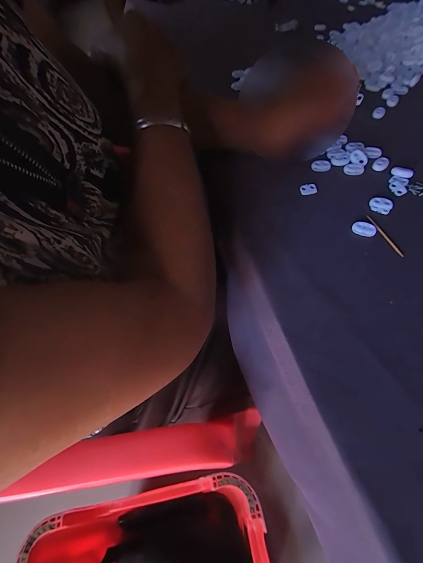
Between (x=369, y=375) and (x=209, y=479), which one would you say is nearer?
(x=369, y=375)

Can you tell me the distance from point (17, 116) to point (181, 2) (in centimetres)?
89.5

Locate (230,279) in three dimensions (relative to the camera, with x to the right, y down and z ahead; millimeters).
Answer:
(22, -2, 315)

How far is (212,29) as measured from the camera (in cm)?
65.5

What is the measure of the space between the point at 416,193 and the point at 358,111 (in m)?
0.18

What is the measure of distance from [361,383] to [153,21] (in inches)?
40.97

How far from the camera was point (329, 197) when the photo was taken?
1.023 ft

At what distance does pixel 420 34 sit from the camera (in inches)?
18.71

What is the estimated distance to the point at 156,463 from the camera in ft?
0.68

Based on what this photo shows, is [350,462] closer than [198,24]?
Yes

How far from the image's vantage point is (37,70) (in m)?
0.15

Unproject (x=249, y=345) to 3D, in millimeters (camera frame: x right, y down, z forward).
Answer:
(39, 67, 283)

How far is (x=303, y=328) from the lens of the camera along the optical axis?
232 mm

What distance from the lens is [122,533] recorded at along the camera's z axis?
0.56m

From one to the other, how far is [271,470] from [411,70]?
2.660 ft

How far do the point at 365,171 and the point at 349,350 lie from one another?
0.761 ft

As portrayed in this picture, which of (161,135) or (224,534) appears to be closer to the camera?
(161,135)

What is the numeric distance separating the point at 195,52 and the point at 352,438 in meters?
0.93

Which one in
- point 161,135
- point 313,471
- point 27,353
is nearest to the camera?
point 27,353

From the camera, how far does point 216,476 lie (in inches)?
15.28

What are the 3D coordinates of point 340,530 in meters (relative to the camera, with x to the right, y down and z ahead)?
(0.089, 0.172, 0.187)

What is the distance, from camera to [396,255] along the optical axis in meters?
0.26

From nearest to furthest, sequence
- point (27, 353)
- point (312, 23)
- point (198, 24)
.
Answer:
point (27, 353) < point (312, 23) < point (198, 24)
